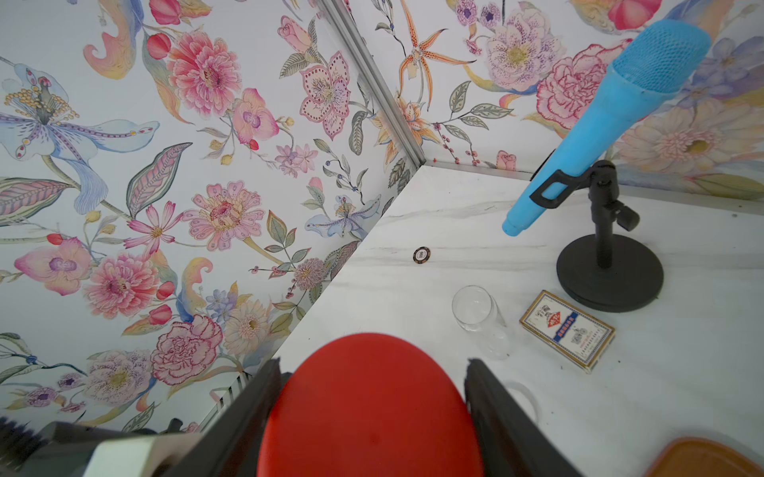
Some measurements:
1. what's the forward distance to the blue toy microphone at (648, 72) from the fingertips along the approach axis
Approx. 15.4 cm.
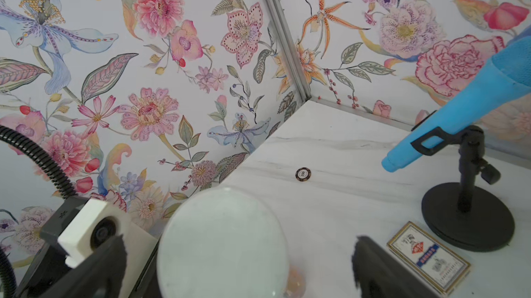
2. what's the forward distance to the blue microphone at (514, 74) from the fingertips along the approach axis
Approx. 16.6 cm.
